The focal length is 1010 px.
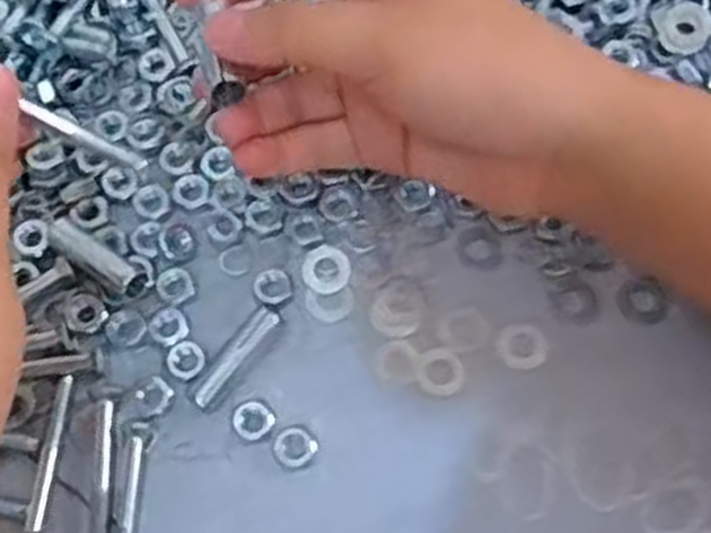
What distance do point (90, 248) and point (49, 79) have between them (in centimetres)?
7.4

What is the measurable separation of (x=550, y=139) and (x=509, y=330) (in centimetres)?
8.5

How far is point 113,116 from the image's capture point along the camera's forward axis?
36.6 cm

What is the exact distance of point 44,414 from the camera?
32.9cm

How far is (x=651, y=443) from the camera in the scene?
1.061ft

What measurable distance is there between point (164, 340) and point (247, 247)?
1.67 inches

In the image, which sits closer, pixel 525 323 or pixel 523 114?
pixel 523 114

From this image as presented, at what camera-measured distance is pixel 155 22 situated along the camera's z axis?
37.6 centimetres

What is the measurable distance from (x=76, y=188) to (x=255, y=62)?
10.0 centimetres

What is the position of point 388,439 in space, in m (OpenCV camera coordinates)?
(0.011, 0.055, 0.323)

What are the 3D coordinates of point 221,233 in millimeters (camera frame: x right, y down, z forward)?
(-46, -12, 349)

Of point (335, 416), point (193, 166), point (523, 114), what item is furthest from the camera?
point (193, 166)

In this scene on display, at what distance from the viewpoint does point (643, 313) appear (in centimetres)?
33.8

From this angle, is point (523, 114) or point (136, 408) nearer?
point (523, 114)

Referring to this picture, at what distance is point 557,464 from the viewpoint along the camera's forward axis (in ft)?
1.057

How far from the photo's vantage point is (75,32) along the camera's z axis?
0.363m

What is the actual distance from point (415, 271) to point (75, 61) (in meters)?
0.147

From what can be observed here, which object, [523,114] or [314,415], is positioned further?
[314,415]

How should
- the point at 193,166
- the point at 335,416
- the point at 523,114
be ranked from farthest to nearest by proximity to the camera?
the point at 193,166
the point at 335,416
the point at 523,114

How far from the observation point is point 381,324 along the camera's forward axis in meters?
0.339

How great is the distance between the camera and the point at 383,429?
325 millimetres

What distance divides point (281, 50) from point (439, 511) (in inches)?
5.87

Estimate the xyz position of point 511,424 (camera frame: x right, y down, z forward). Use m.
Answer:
(0.050, 0.051, 0.326)
